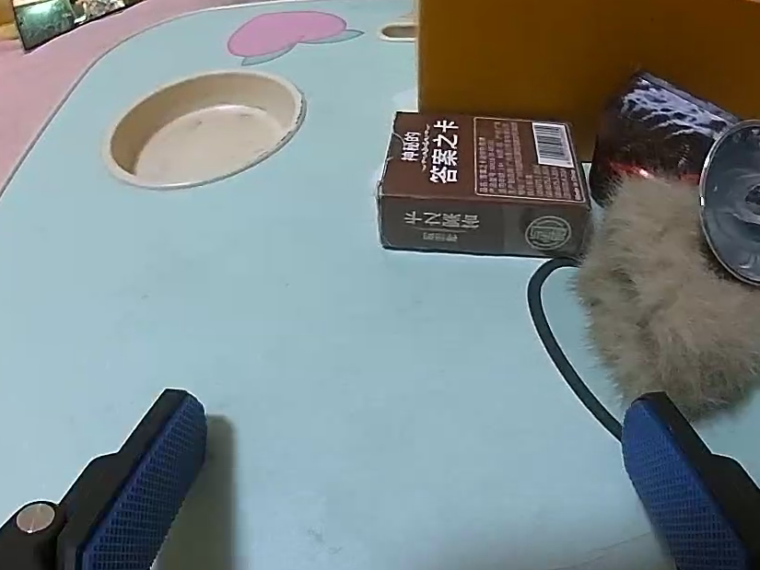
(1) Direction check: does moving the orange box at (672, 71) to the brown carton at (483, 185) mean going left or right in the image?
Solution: left
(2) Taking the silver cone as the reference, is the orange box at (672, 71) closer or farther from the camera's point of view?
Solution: farther
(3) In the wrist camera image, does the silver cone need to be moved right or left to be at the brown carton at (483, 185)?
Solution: left
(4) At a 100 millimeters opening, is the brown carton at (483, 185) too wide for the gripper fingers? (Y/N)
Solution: N
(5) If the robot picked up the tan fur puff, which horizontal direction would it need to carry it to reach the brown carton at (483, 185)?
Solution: left
